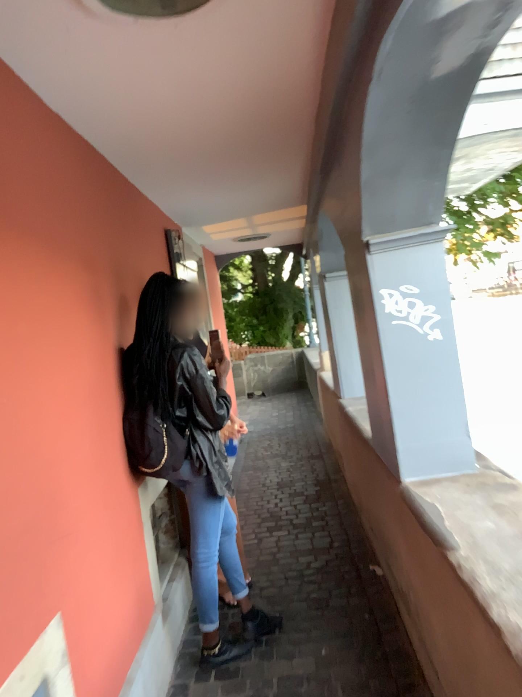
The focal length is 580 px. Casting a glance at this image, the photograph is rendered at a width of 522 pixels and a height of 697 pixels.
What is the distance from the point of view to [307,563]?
3.24 metres

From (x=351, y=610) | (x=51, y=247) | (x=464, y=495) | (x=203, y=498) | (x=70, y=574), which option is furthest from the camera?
(x=351, y=610)

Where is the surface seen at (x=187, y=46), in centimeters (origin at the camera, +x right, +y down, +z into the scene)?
(-21, -84, 167)

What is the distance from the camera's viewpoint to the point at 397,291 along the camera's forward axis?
213 cm

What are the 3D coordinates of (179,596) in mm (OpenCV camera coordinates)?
(-386, 1227, 2811)

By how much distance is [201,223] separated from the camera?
462 centimetres

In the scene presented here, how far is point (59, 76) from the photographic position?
1746 mm

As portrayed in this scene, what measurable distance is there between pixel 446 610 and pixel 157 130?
195cm

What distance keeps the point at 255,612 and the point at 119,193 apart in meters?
2.07

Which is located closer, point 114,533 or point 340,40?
point 340,40

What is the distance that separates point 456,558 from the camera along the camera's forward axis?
1556 mm

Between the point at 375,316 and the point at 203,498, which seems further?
the point at 203,498

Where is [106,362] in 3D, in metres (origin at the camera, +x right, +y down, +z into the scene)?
(-0.57, 0.08, 2.15)

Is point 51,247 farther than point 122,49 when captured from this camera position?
Yes

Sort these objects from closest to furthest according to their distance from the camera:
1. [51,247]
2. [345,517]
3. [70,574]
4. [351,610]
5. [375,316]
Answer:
[70,574] < [51,247] < [375,316] < [351,610] < [345,517]

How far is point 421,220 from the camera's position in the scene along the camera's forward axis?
81.5 inches

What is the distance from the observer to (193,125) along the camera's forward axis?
2295 mm

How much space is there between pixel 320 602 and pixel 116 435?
4.50 ft

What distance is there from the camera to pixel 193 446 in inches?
90.0

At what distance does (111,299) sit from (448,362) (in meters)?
1.32

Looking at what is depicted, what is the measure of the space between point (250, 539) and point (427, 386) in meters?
1.98

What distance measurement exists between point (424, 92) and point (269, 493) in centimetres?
359

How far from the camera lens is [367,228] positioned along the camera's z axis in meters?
2.26
